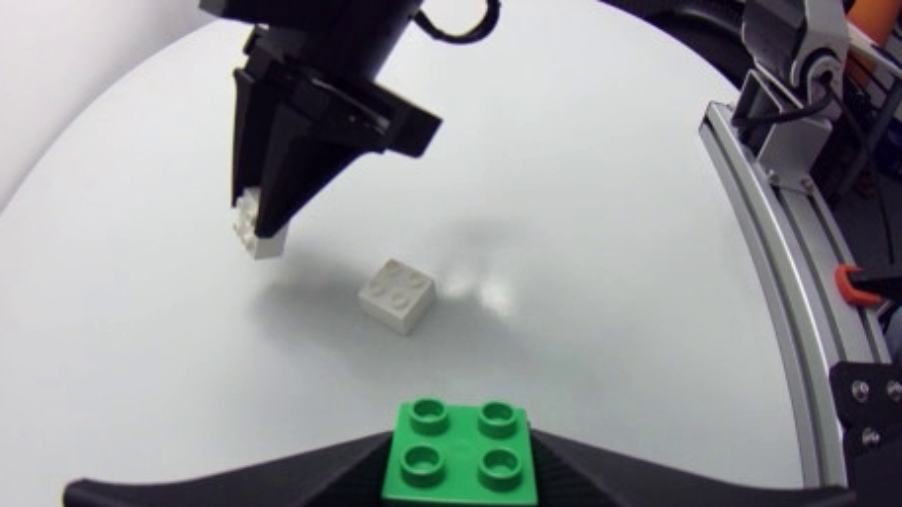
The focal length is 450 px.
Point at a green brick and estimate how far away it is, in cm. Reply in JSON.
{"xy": [458, 492], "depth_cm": 8.2}
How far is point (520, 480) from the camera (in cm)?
8.4
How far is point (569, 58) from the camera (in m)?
0.435
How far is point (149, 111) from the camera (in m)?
0.425
